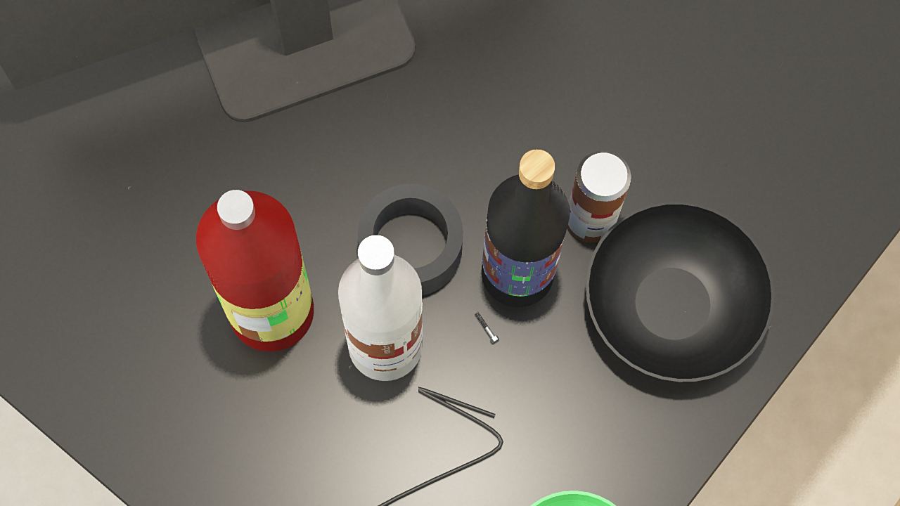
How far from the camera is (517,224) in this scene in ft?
4.517

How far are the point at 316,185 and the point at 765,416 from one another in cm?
113.2

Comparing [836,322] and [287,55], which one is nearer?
[287,55]

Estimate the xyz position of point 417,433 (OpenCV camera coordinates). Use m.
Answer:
(-0.033, 0.181, 1.532)

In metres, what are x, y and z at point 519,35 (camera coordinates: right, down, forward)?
(0.076, -0.239, 1.673)

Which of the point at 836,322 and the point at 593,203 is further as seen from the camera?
the point at 836,322

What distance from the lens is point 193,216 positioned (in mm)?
1602

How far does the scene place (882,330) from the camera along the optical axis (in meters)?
2.523

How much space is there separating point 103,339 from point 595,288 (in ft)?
1.657

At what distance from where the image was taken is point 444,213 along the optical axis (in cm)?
155.6

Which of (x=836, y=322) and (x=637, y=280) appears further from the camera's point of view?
(x=836, y=322)

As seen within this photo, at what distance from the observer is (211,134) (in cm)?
163.1

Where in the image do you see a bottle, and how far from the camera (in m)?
[524, 232], 1.382 m

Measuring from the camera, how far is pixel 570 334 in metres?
1.567

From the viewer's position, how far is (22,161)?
1.619 metres

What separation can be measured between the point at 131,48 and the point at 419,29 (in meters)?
0.315

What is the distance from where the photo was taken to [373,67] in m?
1.648

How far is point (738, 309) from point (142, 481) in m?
0.626
